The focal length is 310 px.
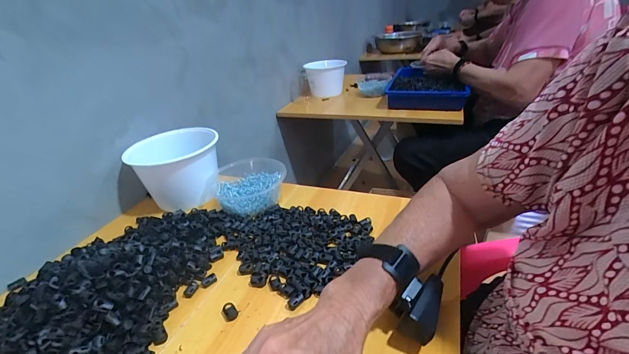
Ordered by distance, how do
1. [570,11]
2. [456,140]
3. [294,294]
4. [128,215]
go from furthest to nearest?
1. [456,140]
2. [570,11]
3. [128,215]
4. [294,294]

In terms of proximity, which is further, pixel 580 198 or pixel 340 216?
pixel 340 216

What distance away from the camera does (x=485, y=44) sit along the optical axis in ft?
3.67

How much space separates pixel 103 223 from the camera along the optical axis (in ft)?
1.83

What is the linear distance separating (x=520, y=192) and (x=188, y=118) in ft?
2.34

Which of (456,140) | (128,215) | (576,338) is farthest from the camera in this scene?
(456,140)

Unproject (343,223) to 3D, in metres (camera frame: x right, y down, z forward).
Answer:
(0.046, 0.074, 0.485)

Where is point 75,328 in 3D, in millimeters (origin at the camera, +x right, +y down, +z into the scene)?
(-265, 167, 339)

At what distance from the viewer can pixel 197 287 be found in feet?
1.33

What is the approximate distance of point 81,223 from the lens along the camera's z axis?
1.723 ft

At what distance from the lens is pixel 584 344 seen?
0.21 metres

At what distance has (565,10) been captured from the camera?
71.5 cm

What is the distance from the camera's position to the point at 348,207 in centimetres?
52.7

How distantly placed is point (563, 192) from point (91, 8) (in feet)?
2.29

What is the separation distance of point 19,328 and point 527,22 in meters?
1.12

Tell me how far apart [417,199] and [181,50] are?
63.4cm

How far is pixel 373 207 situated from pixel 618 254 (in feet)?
1.14

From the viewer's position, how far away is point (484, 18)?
2.28m

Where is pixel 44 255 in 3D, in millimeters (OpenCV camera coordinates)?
(-419, 122, 475)

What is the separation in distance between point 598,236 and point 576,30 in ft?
2.52

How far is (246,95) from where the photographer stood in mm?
947

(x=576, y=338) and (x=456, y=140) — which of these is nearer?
(x=576, y=338)
